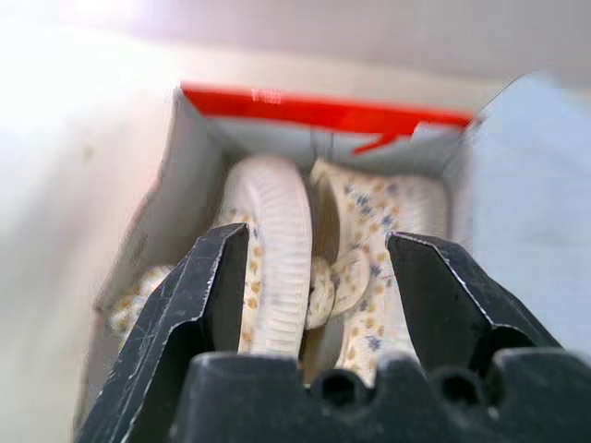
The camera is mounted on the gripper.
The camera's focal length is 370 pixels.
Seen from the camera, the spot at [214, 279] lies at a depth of 6.7cm.
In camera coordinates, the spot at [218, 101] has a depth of 18.7cm.
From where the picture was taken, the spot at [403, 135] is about 18.1cm away.
